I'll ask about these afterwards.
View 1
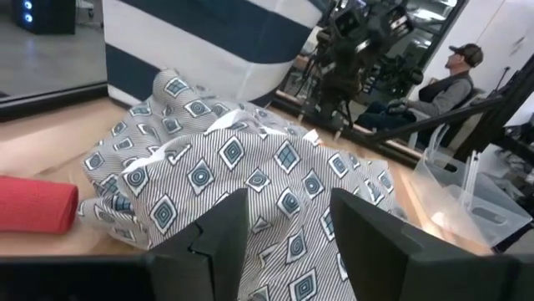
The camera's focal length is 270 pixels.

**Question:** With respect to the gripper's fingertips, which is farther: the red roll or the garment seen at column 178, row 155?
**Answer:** red roll

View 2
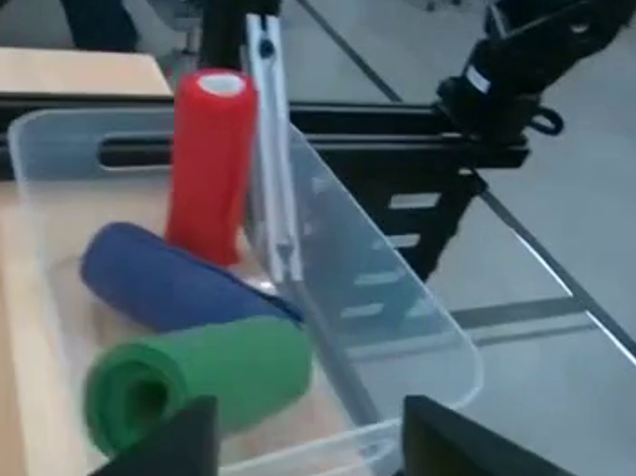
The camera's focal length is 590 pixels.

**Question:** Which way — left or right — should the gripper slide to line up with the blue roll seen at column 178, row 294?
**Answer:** left

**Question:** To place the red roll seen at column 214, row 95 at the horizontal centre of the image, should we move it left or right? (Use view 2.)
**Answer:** right

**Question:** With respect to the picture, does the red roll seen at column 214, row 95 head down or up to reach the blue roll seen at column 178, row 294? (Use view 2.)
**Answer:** down

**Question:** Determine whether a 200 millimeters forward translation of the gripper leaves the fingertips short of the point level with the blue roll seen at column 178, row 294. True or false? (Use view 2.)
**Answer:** False

